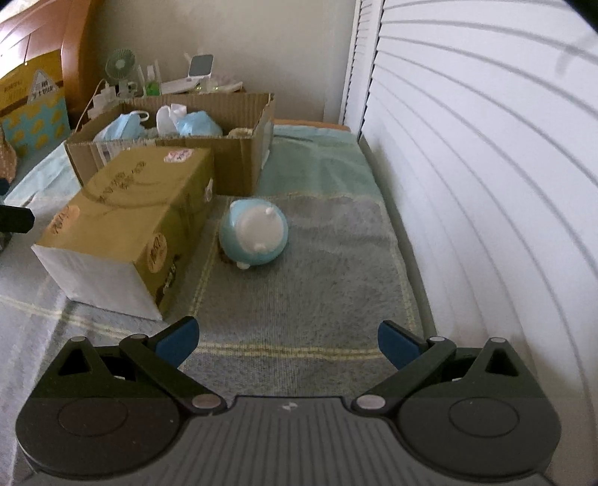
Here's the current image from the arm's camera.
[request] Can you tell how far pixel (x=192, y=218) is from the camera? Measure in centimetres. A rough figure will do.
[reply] 20 centimetres
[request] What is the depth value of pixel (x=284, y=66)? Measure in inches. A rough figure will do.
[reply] 30 inches
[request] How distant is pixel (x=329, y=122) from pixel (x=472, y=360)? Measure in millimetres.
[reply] 965 millimetres
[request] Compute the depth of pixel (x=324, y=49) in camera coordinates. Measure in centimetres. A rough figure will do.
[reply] 72 centimetres
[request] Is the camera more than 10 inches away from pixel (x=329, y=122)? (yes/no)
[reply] Yes
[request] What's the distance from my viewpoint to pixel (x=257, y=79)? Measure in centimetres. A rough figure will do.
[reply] 80 centimetres
